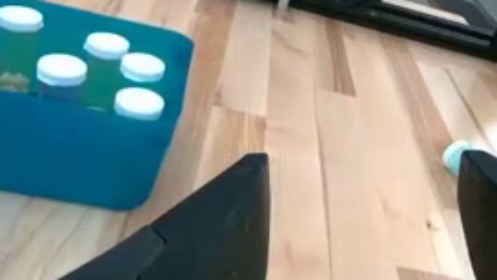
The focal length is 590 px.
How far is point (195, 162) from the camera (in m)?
0.407
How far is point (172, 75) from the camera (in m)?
0.398
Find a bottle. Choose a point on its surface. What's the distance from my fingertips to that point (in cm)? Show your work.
Where the fingertips would meet: pixel (372, 179), depth ≈ 11.0 cm
Bottle: pixel (60, 68), depth ≈ 33.7 cm
Forward = object depth - fingertip depth = 33.7 - 11.0 = 22.7 cm
Right of the fingertips ≈ -15.7 cm
Down from the fingertips ≈ -2.4 cm
Total distance = √(forward² + right² + down²) = √(22.7² + (-15.7)² + (-2.4)²) = 27.7 cm
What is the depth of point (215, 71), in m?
0.539
